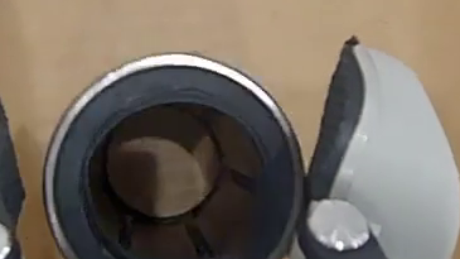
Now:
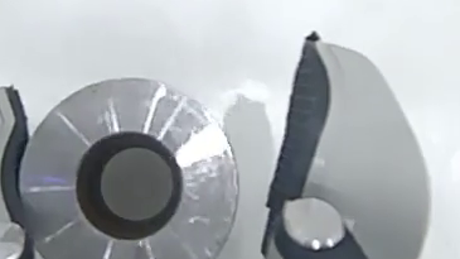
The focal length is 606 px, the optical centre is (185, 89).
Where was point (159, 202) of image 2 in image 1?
out of view
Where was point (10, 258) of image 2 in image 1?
on the gripper
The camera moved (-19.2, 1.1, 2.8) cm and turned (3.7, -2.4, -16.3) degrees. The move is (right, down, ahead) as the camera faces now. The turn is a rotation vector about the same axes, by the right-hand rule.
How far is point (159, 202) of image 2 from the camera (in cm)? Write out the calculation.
Same point in image 1: out of view, so can't triangulate
Depth ~ 10.2 cm
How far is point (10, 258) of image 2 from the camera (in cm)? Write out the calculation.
Same point in image 1: it moves with the camera, so can't triangulate
Depth ~ 8.6 cm
